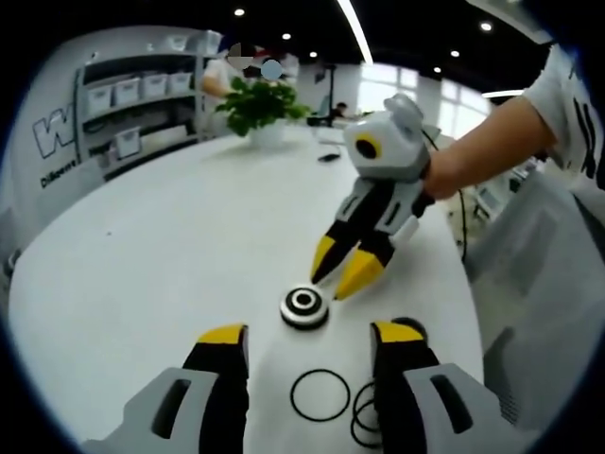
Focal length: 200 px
**Question:** So which is further, point column 467, row 332 or the green plant seen at column 256, row 105?
[a] point column 467, row 332
[b] the green plant seen at column 256, row 105
**Answer:** b

**Question:** So which is further, point column 223, row 196 or point column 319, row 406?
[a] point column 223, row 196
[b] point column 319, row 406
**Answer:** a

**Question:** So which is further, point column 349, row 258 or point column 239, row 124?
[a] point column 349, row 258
[b] point column 239, row 124
**Answer:** b

